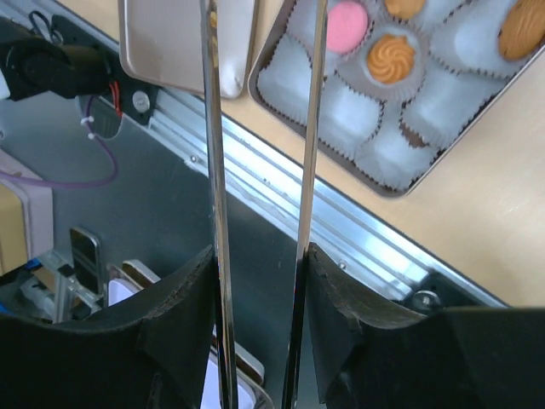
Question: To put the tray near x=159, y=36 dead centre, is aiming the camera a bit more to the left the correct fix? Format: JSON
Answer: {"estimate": "yes"}

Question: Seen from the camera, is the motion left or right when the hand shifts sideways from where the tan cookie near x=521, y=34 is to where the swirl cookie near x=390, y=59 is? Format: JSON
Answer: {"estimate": "left"}

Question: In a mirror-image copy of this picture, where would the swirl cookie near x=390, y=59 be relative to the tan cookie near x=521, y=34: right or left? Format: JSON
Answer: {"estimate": "right"}

